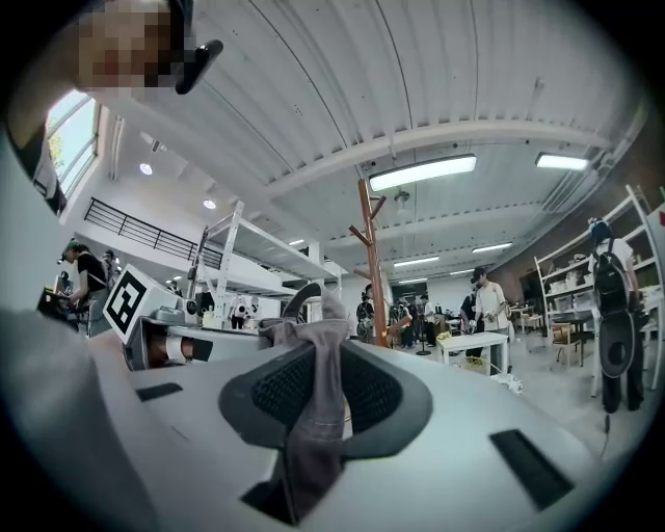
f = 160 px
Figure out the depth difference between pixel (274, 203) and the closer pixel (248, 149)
0.81 m
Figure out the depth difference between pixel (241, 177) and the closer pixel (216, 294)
0.91 m
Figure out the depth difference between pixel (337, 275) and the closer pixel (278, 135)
1.21 m
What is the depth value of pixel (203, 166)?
1.39 m
